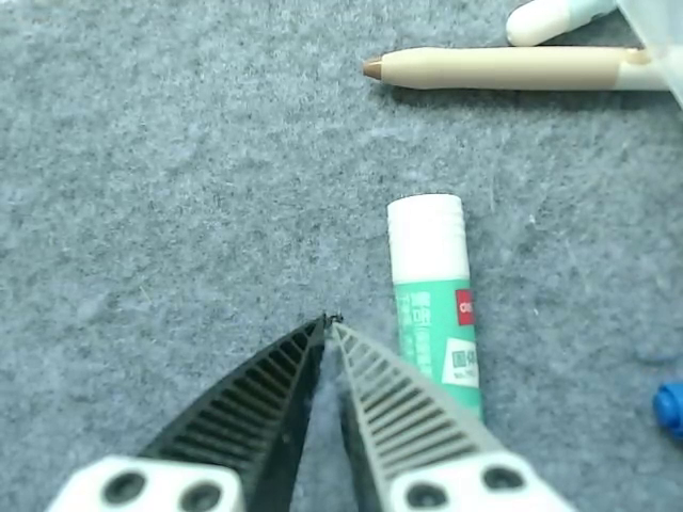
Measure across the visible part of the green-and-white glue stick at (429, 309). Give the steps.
Physical size ~ 1.9 cm
Edges: (397, 313), (473, 304)
Size in the image = sqrt((473 - 397)**2 + (313 - 304)**2) = 77 px
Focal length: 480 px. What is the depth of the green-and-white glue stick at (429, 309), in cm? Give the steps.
Depth = focal length * physical size / size in the image = 480 * 1.9 / 77 = 11.8 cm
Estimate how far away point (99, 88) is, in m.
0.160
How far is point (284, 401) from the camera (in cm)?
9.6
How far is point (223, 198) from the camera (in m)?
0.148
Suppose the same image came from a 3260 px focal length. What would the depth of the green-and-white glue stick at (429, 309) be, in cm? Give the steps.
Depth = focal length * physical size / size in the image = 3260 * 1.9 / 77 = 80.4 cm
